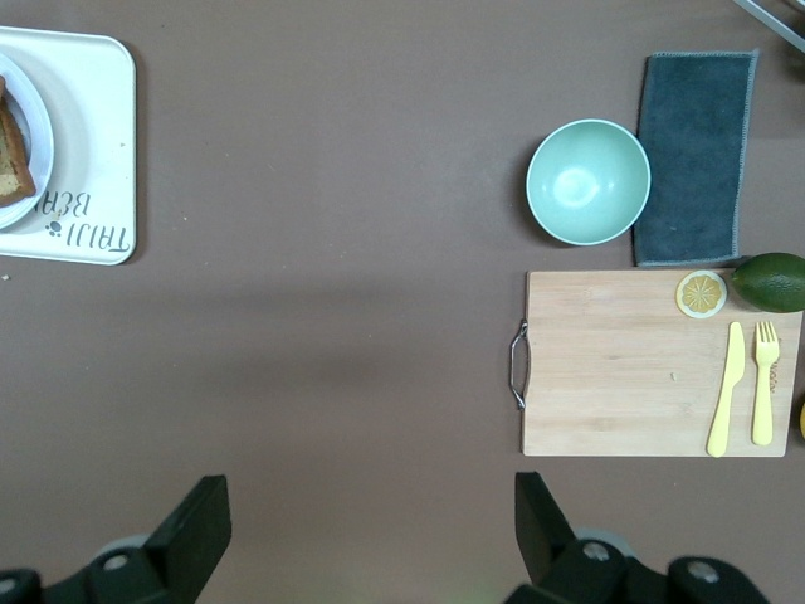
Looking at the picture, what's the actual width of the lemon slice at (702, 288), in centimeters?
It measures about 6.0 cm.
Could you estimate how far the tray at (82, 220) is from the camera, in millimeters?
601 mm.
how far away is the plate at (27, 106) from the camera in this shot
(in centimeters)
Roughly 57.4 cm from the viewpoint.
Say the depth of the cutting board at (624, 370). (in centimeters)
Depth: 60.0 cm.
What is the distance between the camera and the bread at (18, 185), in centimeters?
It's 55.3 cm away.
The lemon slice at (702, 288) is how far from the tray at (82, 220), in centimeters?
I get 76.3 cm.
